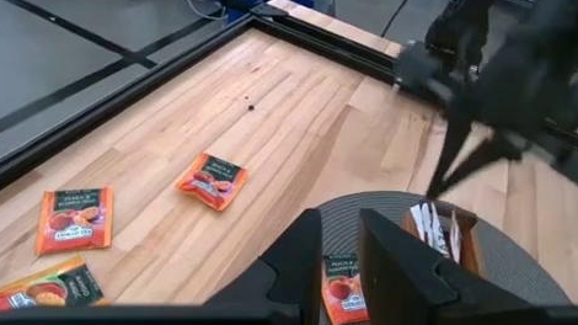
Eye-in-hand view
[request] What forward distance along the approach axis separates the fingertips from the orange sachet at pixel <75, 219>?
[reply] Around 10.1 in to go.
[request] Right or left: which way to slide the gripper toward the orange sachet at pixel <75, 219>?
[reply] Easy: left.
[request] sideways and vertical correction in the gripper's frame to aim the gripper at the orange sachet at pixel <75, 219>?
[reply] You'd move 9.5 in to the left and 5.4 in down.
